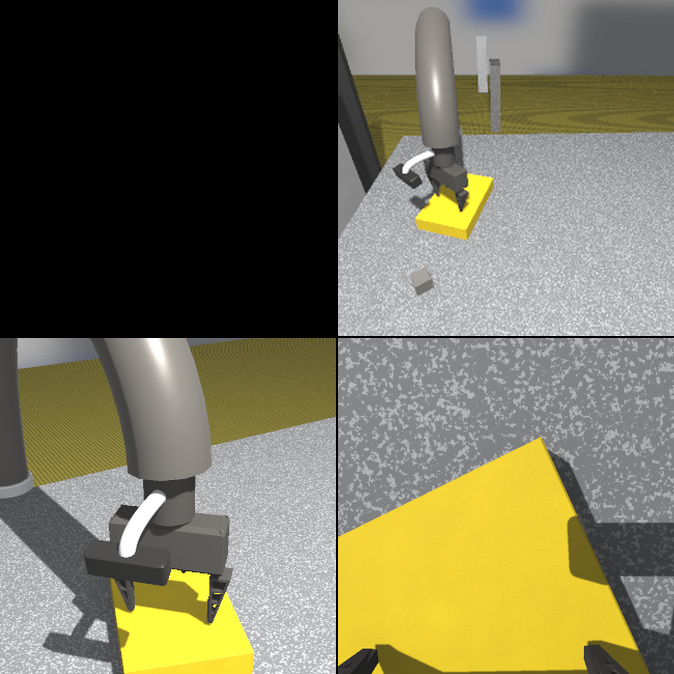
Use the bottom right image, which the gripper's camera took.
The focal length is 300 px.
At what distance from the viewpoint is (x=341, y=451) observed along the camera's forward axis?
14.7 centimetres

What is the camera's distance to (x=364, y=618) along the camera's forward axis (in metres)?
0.12

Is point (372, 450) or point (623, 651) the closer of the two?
point (623, 651)

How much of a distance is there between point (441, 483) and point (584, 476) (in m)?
0.07

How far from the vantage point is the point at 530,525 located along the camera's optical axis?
0.374 feet

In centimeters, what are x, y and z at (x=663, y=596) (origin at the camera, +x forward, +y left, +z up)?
(15.7, -8.3, -4.7)

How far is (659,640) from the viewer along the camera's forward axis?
6.34 inches

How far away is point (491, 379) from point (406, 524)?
0.08 meters

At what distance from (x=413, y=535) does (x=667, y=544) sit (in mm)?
123

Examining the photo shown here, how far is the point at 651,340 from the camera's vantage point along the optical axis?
135 mm

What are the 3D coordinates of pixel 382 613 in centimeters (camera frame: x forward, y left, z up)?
(12.2, 4.9, -4.3)

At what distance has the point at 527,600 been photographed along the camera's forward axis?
0.391ft

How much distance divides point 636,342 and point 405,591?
14.6 centimetres

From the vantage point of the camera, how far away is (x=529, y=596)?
11.9 centimetres

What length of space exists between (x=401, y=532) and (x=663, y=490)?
0.12 metres

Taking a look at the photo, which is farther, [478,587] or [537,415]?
[537,415]

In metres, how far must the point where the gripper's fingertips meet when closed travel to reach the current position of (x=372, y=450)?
0.10

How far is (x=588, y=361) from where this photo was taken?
5.41 inches

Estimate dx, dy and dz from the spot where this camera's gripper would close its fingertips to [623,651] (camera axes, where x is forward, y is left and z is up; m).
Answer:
(0.004, -0.058, -0.002)

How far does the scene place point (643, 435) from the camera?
5.61 inches

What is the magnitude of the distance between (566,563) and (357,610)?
0.09m

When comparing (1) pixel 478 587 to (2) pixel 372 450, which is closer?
(1) pixel 478 587

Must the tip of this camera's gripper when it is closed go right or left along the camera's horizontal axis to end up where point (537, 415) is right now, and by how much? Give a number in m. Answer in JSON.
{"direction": "right", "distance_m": 0.025}

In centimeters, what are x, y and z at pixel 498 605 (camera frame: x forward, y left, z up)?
(12.0, 0.3, -3.9)
